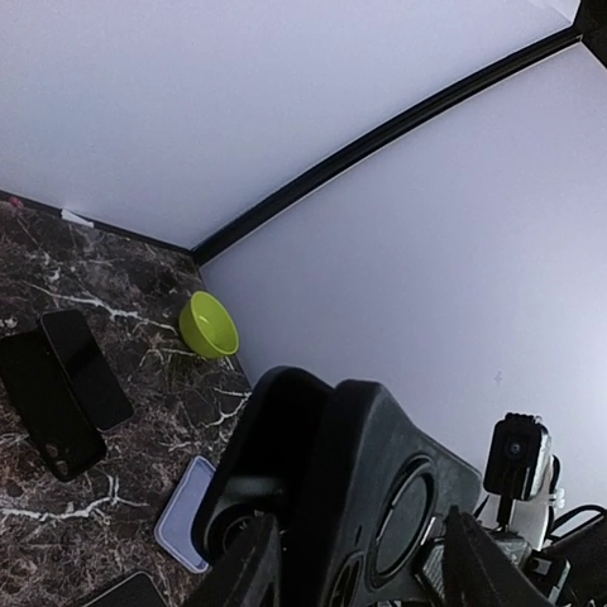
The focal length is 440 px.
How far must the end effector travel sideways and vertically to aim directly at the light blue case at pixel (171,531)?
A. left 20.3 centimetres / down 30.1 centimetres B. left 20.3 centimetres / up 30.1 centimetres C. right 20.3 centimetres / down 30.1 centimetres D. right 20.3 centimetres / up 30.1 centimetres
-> A
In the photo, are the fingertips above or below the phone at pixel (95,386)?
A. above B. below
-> B
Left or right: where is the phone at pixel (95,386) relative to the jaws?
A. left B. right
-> A
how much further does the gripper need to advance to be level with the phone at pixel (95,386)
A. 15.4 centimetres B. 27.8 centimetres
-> B
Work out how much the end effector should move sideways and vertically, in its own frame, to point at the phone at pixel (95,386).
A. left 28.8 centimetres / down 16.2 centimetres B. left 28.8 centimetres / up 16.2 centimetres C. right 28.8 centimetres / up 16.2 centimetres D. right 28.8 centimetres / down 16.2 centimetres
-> A
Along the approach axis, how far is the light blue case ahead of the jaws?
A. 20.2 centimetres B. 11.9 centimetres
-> A
